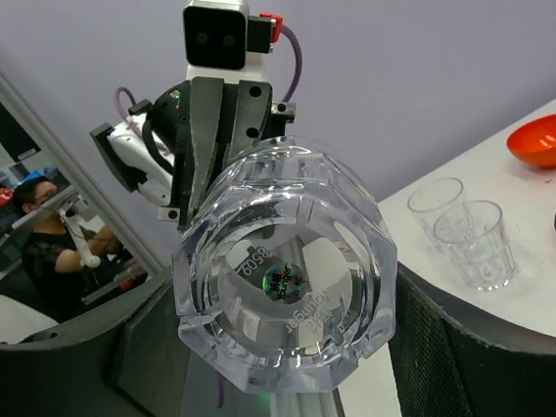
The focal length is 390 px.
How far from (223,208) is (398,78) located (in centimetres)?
76.4

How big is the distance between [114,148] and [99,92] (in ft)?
1.151

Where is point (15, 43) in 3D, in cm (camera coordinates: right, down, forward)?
(-47.4, -29.8, 70.1)

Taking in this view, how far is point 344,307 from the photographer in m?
0.104

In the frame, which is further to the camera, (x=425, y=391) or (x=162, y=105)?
(x=162, y=105)

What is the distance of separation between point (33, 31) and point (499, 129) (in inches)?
37.17

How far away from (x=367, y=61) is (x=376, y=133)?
0.483 ft

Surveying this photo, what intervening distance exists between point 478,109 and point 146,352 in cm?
89.7

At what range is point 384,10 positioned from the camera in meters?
0.723

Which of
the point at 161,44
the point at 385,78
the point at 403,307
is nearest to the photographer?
the point at 403,307

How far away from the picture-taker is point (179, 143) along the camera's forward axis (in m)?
0.254

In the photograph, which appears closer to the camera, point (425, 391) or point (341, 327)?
point (425, 391)

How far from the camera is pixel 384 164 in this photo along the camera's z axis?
0.833 metres

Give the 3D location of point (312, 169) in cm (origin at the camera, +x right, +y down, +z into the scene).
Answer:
(1.1, -1.2, 11.7)

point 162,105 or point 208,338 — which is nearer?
point 208,338

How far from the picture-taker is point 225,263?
0.341ft

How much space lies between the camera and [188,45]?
0.260 metres

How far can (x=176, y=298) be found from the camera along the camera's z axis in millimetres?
100

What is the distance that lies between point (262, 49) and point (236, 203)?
0.645ft

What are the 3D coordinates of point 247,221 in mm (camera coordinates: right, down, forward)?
(-8, 3, 101)

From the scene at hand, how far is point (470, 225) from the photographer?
1.687 ft

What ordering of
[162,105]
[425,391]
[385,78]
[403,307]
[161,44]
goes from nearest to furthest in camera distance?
[425,391]
[403,307]
[162,105]
[161,44]
[385,78]

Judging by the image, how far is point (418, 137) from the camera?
0.817 meters
